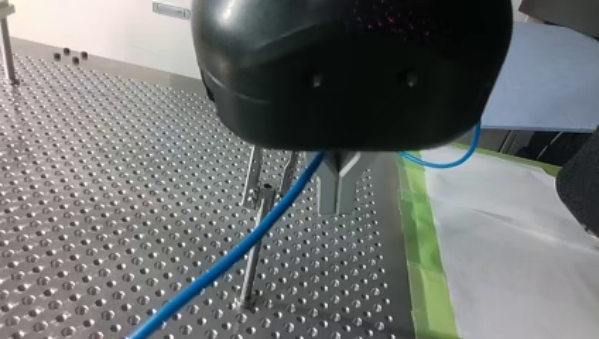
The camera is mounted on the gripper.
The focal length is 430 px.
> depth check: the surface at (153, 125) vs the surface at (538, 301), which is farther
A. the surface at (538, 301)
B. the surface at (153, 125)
B
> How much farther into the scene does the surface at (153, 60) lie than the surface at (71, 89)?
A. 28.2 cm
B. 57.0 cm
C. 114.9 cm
B
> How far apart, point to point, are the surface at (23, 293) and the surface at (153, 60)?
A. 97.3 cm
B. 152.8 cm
A
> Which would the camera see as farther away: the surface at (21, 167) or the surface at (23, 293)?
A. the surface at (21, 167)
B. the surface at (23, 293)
A
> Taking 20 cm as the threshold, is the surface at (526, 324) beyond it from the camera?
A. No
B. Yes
B
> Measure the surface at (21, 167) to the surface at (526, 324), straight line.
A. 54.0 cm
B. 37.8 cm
A
